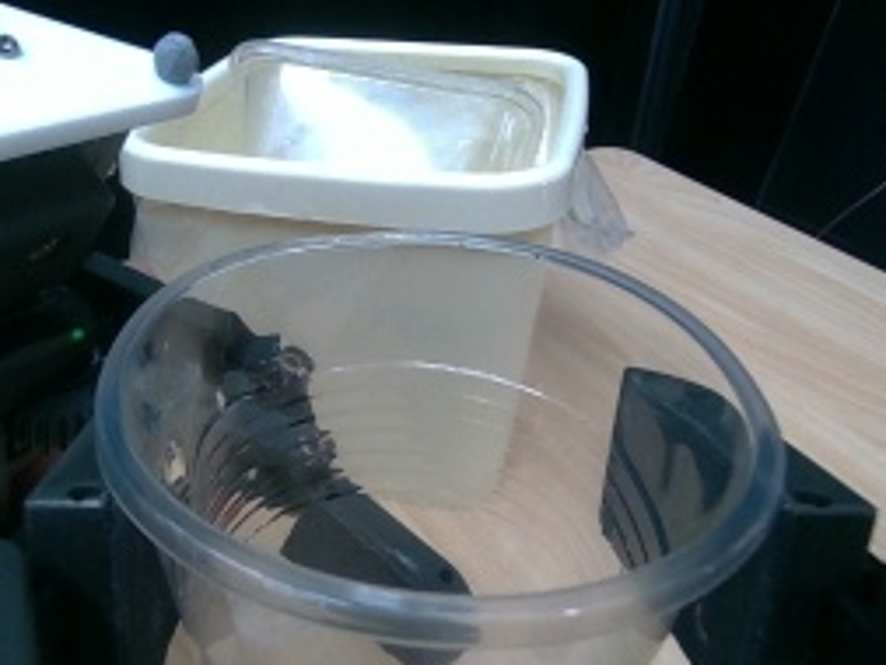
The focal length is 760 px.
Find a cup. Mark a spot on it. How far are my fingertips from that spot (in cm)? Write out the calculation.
Where the fingertips would meet: pixel (391, 436), depth ≈ 11.2 cm
Cup: pixel (443, 453), depth ≈ 14.1 cm
Forward = object depth - fingertip depth = 14.1 - 11.2 = 2.9 cm
Right of the fingertips ≈ 1.2 cm
Down from the fingertips ≈ 0.5 cm
Distance = √(forward² + right² + down²) = √(2.9² + 1.2² + 0.5²) = 3.2 cm
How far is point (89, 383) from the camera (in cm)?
15.6
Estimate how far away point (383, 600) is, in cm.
5.9
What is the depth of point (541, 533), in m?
0.131
